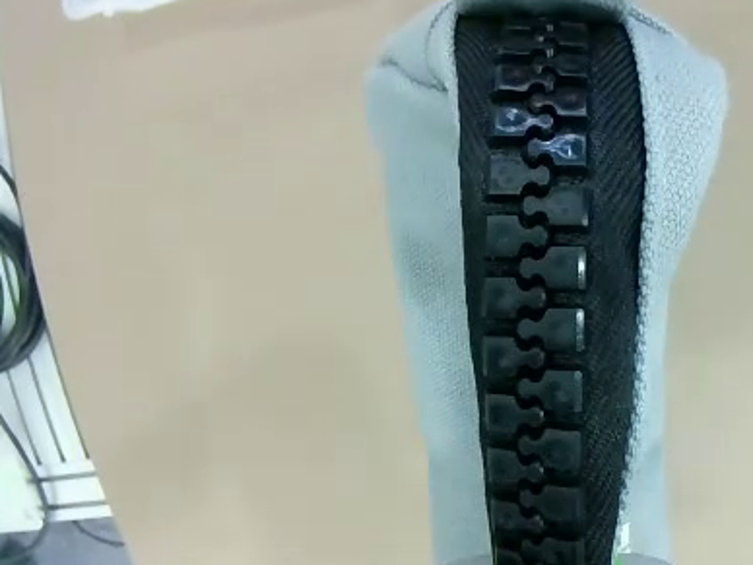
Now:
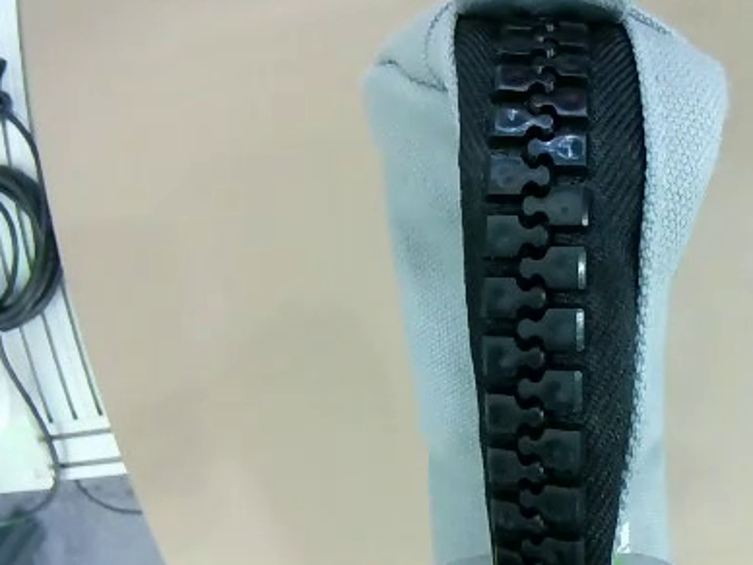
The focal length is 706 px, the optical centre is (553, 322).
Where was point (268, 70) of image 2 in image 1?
[245, 124]
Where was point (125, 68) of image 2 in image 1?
[103, 121]
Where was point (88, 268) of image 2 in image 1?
[71, 320]
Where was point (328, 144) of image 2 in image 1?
[306, 198]
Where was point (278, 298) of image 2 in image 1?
[259, 351]
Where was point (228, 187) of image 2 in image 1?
[207, 241]
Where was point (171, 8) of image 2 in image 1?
[148, 61]
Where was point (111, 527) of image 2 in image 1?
[103, 558]
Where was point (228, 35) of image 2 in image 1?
[204, 89]
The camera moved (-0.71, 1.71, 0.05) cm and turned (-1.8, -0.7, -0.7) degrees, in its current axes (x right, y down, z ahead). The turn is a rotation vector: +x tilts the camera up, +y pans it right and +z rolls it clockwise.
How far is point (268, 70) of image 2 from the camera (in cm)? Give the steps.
Same point in image 1: (245, 124)
Lens distortion: too large to triangulate
Depth ~ 36.2 cm
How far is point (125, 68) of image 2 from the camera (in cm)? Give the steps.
Same point in image 1: (103, 121)
Lens distortion: too large to triangulate
Depth ~ 34.5 cm
